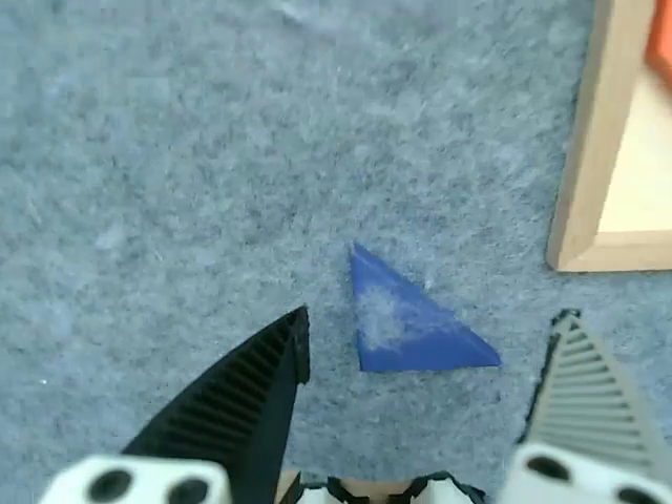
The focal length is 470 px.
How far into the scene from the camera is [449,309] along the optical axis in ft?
0.529

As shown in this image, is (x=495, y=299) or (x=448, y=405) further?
(x=448, y=405)

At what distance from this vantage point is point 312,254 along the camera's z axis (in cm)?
15.1

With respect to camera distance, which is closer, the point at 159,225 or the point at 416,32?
the point at 416,32

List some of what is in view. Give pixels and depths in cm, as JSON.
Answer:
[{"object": "blue triangle", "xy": [404, 334], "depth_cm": 16.3}, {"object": "wooden tray", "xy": [584, 158], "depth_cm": 13.0}]

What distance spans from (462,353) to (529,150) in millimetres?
70

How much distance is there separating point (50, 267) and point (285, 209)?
0.079 meters

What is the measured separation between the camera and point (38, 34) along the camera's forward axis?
0.121 meters

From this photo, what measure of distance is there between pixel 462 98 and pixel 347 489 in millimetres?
176

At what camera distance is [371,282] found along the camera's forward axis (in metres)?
0.151

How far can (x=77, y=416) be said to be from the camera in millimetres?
186

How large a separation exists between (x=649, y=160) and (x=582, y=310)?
0.054m

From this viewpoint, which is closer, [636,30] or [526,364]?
[636,30]

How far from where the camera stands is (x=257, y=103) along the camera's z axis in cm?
12.9

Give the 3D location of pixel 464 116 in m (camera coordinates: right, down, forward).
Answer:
(0.035, -0.037, 0.131)

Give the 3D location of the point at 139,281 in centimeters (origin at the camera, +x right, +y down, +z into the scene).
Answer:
(-6.4, 1.0, 15.6)

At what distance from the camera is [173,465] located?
0.246ft

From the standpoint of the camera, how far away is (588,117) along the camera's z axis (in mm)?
126
